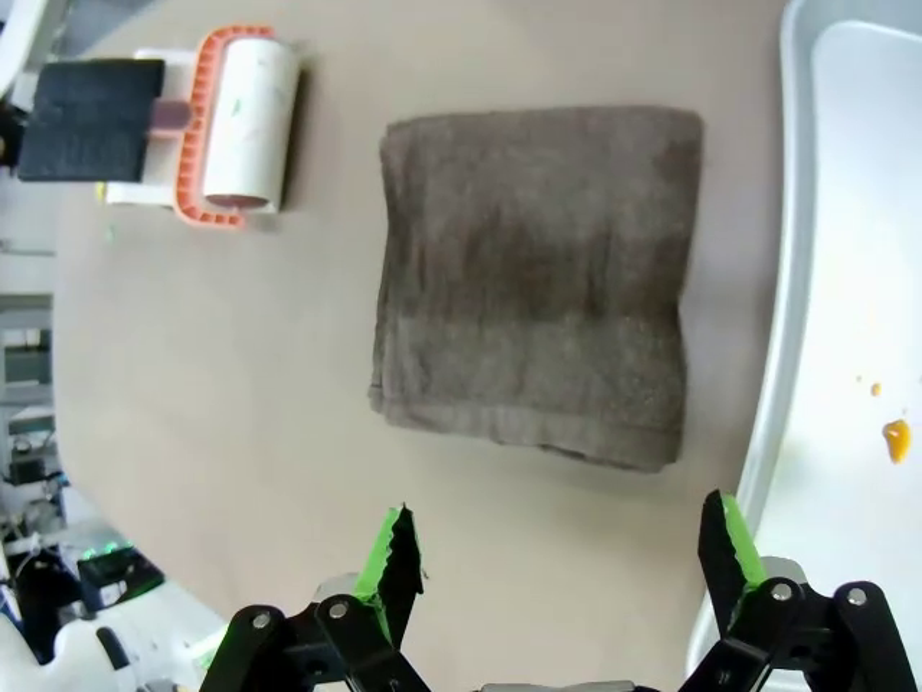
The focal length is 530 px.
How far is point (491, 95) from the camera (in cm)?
24.6
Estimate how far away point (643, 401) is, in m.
0.207
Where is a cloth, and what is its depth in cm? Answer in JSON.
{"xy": [540, 281], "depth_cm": 22.9}
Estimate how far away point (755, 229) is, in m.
0.192
